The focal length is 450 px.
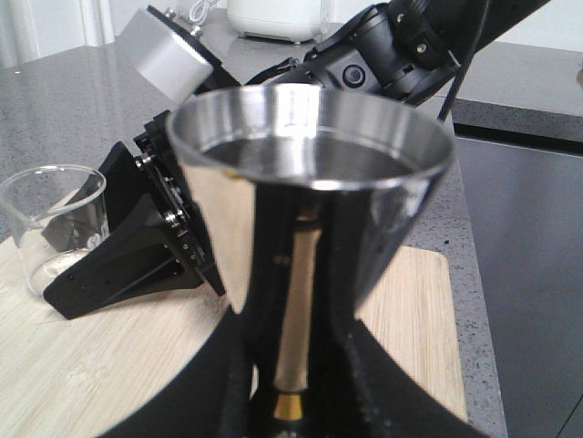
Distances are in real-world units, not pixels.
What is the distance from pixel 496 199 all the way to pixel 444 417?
75.8 centimetres

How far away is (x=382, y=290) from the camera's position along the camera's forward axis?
0.270 meters

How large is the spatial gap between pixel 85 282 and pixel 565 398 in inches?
39.22

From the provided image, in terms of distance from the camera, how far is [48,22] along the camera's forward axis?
0.715 m

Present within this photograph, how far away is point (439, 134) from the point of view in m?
0.090

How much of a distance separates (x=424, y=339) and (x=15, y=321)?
21.1 cm

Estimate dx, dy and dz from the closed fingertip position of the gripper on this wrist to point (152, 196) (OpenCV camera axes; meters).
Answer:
(-0.068, -0.035, 0.106)

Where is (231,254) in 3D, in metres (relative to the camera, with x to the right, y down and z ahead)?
(-0.010, 0.009, 0.072)

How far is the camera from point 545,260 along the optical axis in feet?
2.554

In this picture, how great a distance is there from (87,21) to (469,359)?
0.803 metres

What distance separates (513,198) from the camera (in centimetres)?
74.4

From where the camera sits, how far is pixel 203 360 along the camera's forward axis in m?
0.075

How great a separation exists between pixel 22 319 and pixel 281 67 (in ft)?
0.647

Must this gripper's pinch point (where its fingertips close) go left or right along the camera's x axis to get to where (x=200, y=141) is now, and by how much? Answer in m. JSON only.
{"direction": "left", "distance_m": 0.018}

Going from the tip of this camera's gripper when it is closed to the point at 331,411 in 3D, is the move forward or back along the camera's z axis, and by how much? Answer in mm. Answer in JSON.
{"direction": "back", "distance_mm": 46}

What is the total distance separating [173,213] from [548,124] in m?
0.647

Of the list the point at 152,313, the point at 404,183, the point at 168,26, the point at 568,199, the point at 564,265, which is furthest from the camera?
the point at 564,265

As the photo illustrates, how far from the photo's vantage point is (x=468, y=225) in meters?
0.377

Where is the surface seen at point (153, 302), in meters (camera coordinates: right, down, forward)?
(-0.077, 0.056, 0.249)

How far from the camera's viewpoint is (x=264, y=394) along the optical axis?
72mm

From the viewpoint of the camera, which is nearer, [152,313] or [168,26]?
[168,26]

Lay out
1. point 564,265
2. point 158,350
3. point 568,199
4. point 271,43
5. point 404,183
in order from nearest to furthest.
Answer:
point 404,183, point 158,350, point 568,199, point 564,265, point 271,43

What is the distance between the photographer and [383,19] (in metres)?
0.254

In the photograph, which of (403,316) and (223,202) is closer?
(223,202)

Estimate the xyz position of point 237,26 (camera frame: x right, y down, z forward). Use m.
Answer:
(-0.114, -0.360, 0.937)

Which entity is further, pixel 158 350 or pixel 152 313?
pixel 152 313

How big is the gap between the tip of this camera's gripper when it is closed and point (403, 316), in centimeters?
15.4
